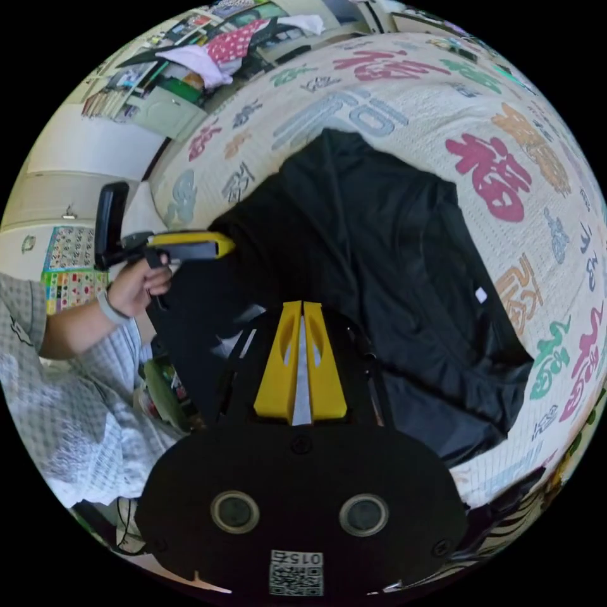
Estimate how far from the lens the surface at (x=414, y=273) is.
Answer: Close to 0.134 meters.
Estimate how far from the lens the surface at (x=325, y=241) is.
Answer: Close to 0.159 meters.
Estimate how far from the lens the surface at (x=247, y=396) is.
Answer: Close to 0.062 meters.
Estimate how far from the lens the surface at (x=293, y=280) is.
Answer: Close to 0.182 meters.
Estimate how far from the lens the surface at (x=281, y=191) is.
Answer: Close to 0.171 meters.
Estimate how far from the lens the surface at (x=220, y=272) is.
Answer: Close to 0.228 meters.
